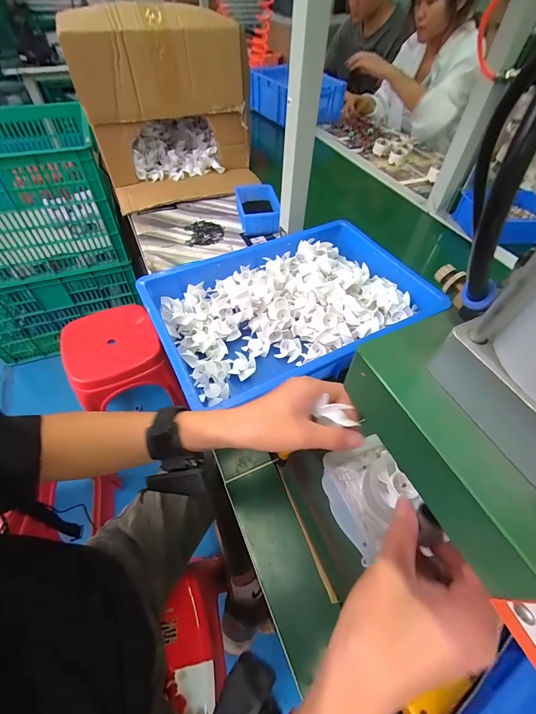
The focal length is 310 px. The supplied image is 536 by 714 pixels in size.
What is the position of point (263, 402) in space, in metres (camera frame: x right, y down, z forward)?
(-0.004, 0.044, 0.302)

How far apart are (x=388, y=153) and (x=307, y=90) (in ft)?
2.26

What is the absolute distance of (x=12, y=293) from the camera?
3.737 ft

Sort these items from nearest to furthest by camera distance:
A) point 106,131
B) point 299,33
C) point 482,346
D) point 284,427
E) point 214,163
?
point 482,346, point 284,427, point 299,33, point 106,131, point 214,163

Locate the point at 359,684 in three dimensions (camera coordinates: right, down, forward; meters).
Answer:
(0.051, 0.181, 0.173)

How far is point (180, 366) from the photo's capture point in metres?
0.41

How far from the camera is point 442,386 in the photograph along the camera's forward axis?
0.503 feet

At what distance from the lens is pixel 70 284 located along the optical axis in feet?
3.92

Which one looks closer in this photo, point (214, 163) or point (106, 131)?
point (106, 131)

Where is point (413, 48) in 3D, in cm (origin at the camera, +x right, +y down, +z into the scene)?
(57.3, -121.8, 123.7)

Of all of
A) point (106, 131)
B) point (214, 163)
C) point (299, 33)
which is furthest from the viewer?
point (214, 163)

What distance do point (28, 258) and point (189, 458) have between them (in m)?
1.15

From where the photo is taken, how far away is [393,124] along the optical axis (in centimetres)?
136.6

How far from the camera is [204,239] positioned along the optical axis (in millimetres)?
719

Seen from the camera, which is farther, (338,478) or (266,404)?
(338,478)

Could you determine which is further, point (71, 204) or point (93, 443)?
point (71, 204)

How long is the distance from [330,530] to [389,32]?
6.205ft

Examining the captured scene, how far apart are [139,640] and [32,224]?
3.777 feet

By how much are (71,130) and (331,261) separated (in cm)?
110.3

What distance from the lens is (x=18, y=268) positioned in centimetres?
108.3

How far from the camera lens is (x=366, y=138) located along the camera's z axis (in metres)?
1.10

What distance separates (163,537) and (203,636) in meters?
0.22

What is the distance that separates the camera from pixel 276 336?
1.682 ft
